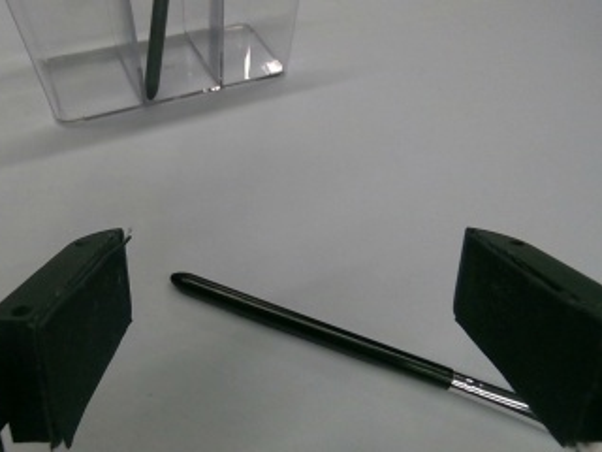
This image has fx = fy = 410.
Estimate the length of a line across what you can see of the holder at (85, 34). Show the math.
Real size: about 12.5 cm
Edges: (32, 61), (286, 61)
Size in the image = 286 - 32 = 254 px
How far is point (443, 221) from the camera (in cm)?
17.8
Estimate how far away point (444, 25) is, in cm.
27.6
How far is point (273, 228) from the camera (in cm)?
17.0
